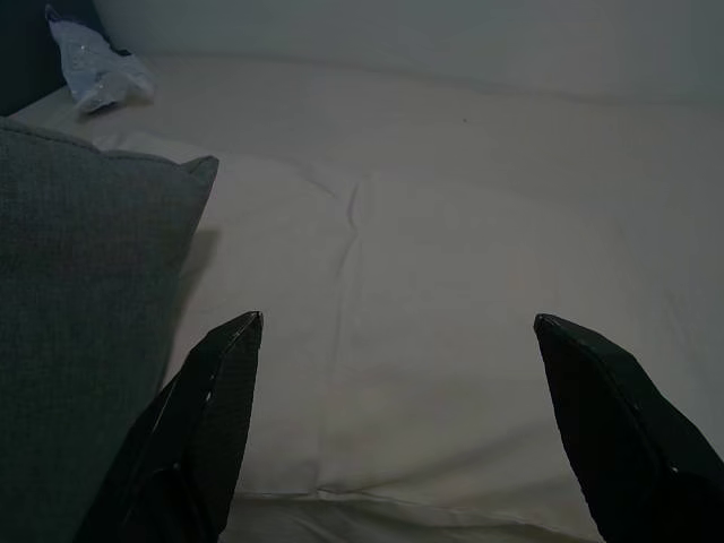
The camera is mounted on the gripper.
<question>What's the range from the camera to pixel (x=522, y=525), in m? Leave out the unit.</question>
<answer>0.313</answer>
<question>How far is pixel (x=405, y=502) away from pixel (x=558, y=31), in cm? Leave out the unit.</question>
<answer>87.2</answer>
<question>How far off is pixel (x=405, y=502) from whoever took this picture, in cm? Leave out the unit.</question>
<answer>31.0</answer>
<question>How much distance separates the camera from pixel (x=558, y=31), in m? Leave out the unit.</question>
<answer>0.852</answer>
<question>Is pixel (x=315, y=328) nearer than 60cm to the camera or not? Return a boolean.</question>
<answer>true</answer>
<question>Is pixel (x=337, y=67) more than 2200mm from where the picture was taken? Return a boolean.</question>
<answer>false</answer>
